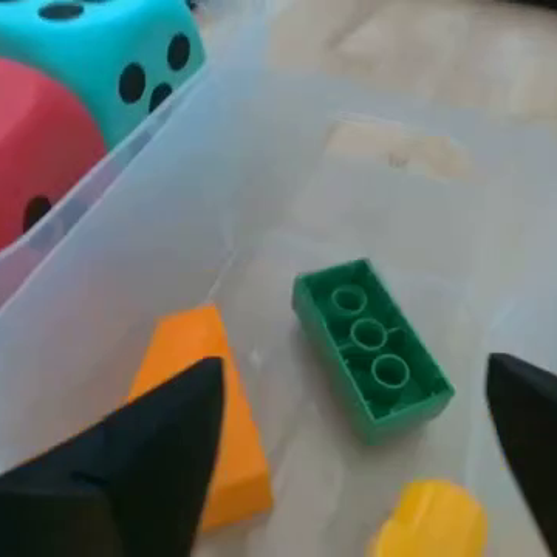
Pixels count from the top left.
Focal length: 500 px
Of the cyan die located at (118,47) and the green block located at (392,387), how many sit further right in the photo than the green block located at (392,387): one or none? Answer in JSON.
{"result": "none"}
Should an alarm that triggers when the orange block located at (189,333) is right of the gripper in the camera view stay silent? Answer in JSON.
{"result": "yes"}
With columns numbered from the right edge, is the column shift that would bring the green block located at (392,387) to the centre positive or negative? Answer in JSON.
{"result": "positive"}
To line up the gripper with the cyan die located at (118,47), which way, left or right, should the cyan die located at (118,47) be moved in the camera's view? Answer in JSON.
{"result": "right"}
